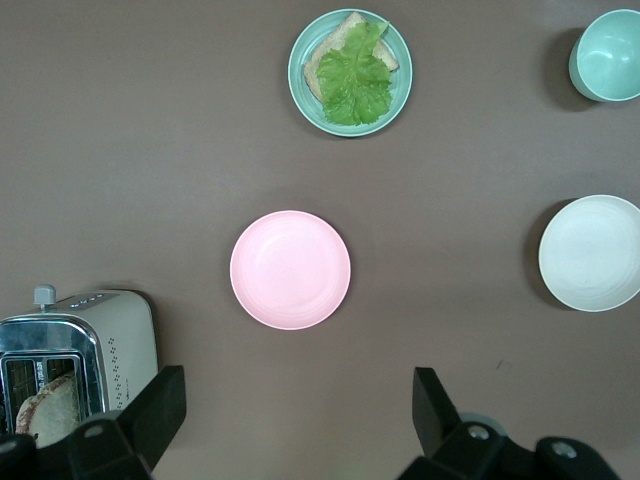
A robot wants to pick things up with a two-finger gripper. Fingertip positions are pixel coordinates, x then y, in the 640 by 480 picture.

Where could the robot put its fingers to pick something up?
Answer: [[298, 302], [302, 333]]

